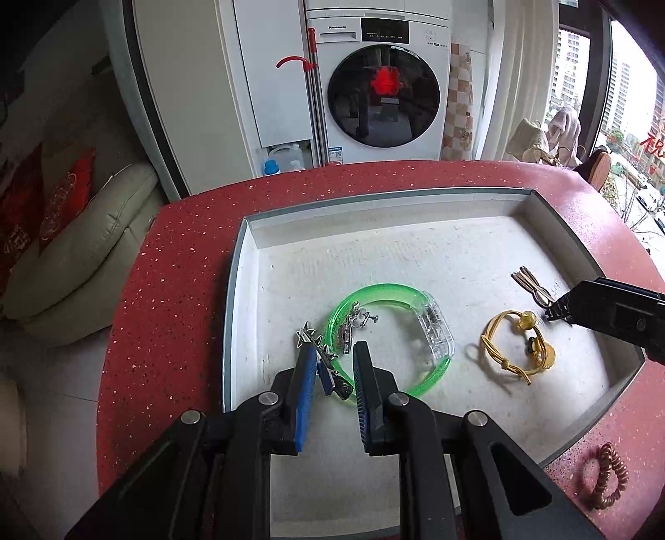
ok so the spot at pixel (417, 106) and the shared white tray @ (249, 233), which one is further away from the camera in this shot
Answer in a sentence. The spot at pixel (417, 106) is farther.
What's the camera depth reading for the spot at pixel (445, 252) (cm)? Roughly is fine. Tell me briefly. 20 cm.
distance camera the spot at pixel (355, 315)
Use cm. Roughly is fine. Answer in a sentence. Its depth is about 16 cm.
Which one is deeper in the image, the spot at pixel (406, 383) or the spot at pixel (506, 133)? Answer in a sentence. The spot at pixel (506, 133) is deeper.
